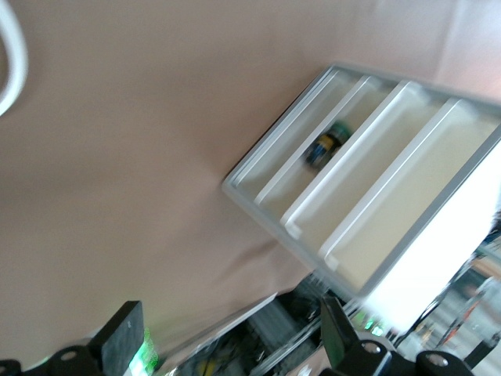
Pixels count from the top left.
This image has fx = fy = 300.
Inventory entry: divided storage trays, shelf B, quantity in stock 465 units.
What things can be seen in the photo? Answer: Divided tray, small dark object, gripper fingers, tabletop, background clutter
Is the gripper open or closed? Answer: The gripper is open, with its two black fingers spread apart.
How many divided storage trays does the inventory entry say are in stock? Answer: The entry says 465 units are in stock.
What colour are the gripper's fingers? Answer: The gripper's fingers are black.
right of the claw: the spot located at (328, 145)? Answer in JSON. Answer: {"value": true}
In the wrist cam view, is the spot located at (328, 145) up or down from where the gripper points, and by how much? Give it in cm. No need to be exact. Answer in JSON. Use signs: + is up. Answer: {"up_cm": 10}
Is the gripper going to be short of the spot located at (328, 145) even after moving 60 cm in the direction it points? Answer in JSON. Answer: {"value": false}
